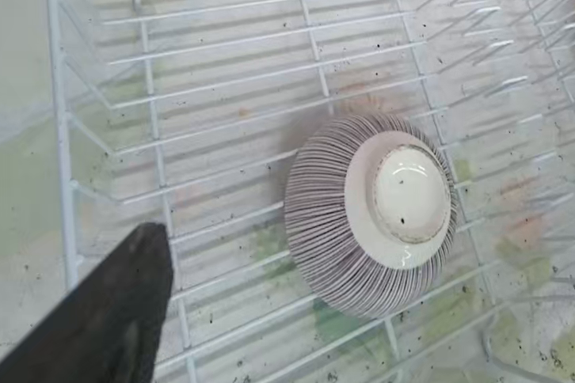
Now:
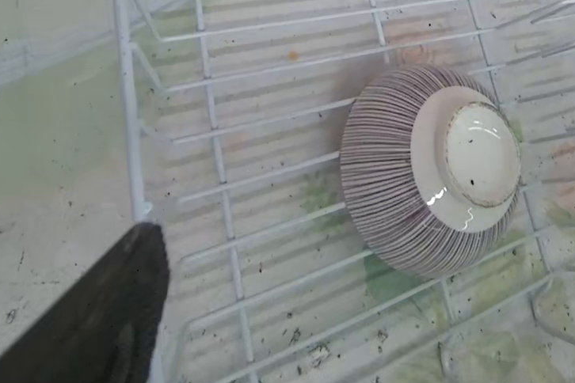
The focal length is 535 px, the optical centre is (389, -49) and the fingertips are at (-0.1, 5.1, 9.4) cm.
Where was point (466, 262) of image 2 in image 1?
[404, 299]
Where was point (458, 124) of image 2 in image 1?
[387, 167]
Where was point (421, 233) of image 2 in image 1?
[357, 273]
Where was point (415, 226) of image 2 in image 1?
[351, 267]
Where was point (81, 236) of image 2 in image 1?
[36, 297]
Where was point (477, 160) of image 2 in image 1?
[408, 199]
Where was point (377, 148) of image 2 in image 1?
[317, 194]
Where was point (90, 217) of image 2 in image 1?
[45, 279]
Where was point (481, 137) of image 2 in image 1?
[411, 177]
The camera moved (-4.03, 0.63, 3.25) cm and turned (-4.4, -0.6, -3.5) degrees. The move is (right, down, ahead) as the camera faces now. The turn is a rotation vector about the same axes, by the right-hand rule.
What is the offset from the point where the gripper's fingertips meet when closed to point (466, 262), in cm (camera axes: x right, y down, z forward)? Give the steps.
Same point in image 1: (404, 299)
Lens distortion: small
Without the rotation = (404, 299) rotated by (4.4, 0.6, 3.5) degrees = (390, 244)
Shift in x = 390 − 466 = -76 px
Pixels from centre = 390 − 389 = 1 px
Depth = (focal length × move right − pixels from centre × move ahead) ÷ shift = (535 × (-4.03) − 1 × 3.25) ÷ (-76) = (-2156.05 − 3.25) ÷ (-76) = -2159.3 ÷ (-76) = 28.4 cm
Right of the camera ≈ 4.1 cm
Down from the camera ≈ 15.5 cm
From the fingertips = (right, down, depth) − fingertips = (4.1, 15.5, 28.4) − (-0.1, 5.1, 9.4) = (4.2, 10.4, 19.0) cm
If I closed now, would that point be between the fingertips? no
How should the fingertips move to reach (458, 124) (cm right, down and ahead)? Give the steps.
Same point in image 1: (387, 167)
Lens distortion: small
Without the rotation = (387, 167) rotated by (4.4, 0.6, 3.5) degrees = (381, 120)
Shift in x = 381 − 458 = -77 px
Pixels from centre = 381 − 389 = -8 px
Depth = (focal length × move right − pixels from centre × move ahead) ÷ shift = (535 × (-4.03) − (-8) × 3.25) ÷ (-77) = (-2156.05 − (-26)) ÷ (-77) = -2130.05 ÷ (-77) = 27.7 cm
Right of the camera ≈ 3.6 cm
Down from the camera ≈ 8.4 cm
From the fingertips = (right, down, depth) − fingertips = (3.6, 8.4, 27.7) − (-0.1, 5.1, 9.4) = (3.7, 3.3, 18.3) cm
If I closed now, would that point be between the fingertips? no
